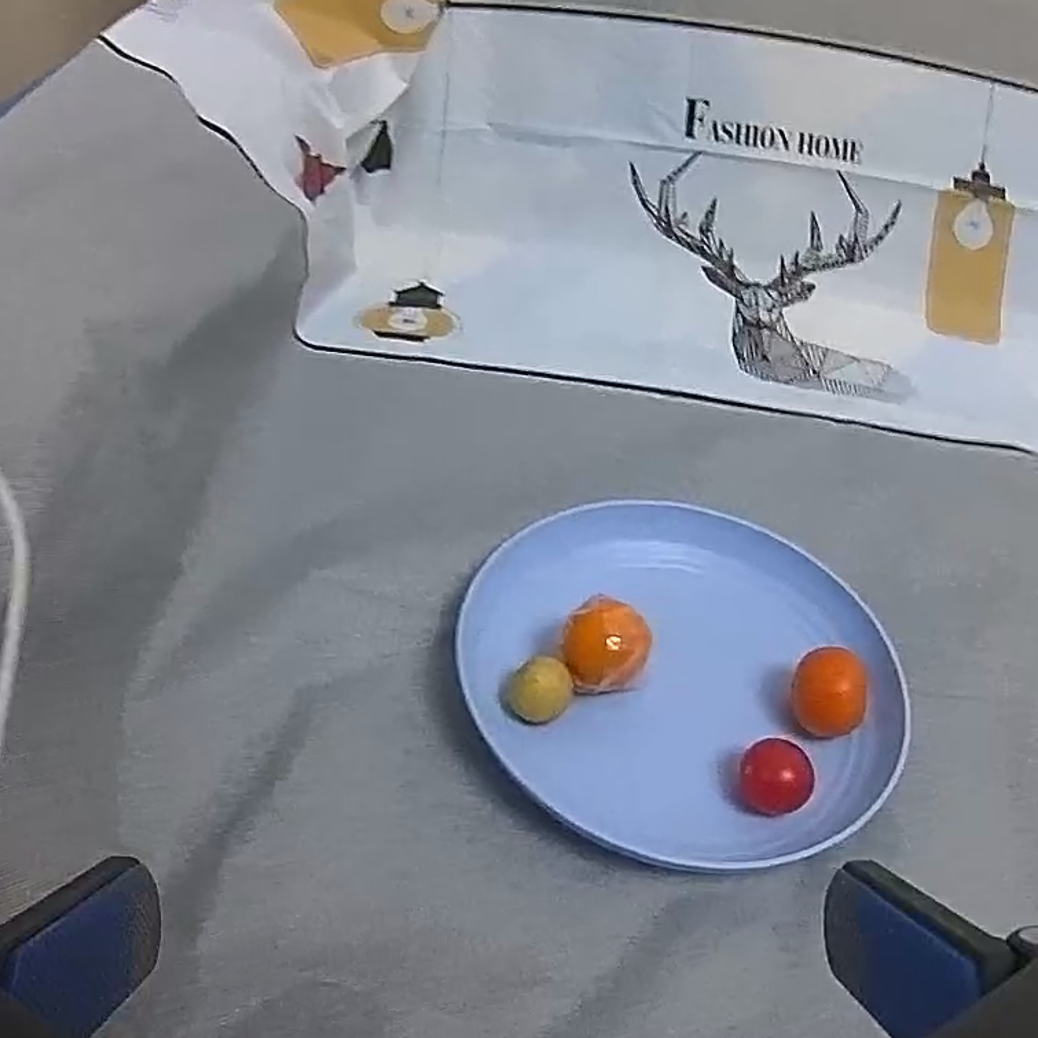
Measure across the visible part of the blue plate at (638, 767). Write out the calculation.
True size ≈ 19.8 cm
Edge pixels: (471, 581), (890, 791)
Apparent size = √((890 - 471)² + (791 - 581)²) = 469 px
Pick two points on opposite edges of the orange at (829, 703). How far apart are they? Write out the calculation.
True size ≈ 3.8 cm
Edge pixels: (829, 646), (829, 737)
Apparent size = 737 - 646 = 91 px
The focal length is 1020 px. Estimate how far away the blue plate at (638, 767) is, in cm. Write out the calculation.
Depth = focal length · true size / apparent size = 1020 · 19.8 / 469 = 43.1 cm
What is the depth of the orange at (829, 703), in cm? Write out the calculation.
Depth = focal length · true size / apparent size = 1020 · 3.8 / 91 = 42.6 cm
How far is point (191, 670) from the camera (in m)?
0.407
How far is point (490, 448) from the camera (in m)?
0.538
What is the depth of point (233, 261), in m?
0.456
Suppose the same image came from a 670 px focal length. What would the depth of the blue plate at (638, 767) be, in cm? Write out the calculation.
Depth = focal length · true size / apparent size = 670 · 19.8 / 469 = 28.3 cm
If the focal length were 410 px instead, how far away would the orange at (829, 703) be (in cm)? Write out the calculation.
Depth = focal length · true size / apparent size = 410 · 3.8 / 91 = 17.1 cm
